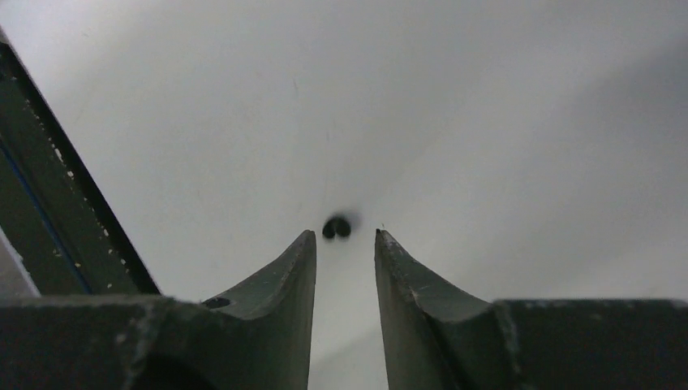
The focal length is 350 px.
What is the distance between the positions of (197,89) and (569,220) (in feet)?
1.161

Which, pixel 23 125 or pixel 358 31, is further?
pixel 23 125

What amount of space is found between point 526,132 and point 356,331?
229 mm

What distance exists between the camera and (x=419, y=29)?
292mm

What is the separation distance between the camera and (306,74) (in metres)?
0.315

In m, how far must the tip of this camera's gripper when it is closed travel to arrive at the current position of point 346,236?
0.161

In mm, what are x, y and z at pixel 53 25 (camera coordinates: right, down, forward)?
(-312, -182, 368)

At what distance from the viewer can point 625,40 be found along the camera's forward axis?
0.857 feet

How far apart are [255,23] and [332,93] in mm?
100

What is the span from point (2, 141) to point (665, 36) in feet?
2.102

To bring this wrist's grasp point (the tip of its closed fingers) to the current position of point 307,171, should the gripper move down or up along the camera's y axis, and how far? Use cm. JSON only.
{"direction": "up", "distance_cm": 4.0}

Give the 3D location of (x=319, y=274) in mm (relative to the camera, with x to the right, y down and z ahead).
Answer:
(-26, 73, 329)

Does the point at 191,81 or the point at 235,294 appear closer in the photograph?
the point at 235,294

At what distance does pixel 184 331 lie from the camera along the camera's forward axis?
3.4cm

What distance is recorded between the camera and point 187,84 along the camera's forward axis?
34.2 centimetres

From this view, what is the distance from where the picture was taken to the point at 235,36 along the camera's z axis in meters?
0.326

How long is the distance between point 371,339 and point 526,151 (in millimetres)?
213

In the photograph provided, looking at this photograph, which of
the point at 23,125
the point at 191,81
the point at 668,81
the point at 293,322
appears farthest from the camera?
the point at 23,125

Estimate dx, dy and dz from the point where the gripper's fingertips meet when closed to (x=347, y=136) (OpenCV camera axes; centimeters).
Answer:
(0.1, -7.0, 16.3)

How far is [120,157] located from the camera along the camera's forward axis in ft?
1.198

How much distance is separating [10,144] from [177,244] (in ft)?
0.759

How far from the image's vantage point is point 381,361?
1.060 ft

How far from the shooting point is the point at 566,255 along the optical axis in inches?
11.08

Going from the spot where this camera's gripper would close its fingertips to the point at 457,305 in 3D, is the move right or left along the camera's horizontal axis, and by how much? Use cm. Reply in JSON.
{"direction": "right", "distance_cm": 2.3}

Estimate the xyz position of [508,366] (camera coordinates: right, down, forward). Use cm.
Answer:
(1.5, 1.6, 3.3)

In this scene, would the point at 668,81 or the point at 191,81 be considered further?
the point at 191,81

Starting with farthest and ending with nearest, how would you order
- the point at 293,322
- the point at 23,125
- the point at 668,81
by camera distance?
the point at 23,125
the point at 668,81
the point at 293,322
